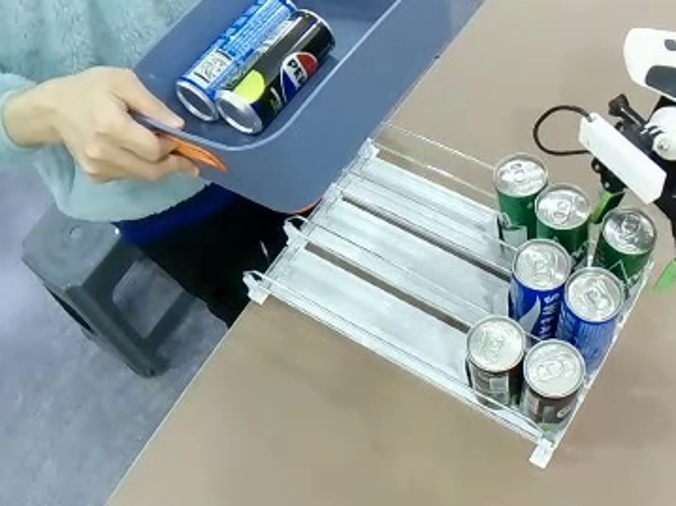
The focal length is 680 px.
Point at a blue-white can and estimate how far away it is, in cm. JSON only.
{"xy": [541, 260], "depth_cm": 57.6}
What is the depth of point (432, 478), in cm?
65.6
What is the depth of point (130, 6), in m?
0.594
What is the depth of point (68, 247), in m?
1.468
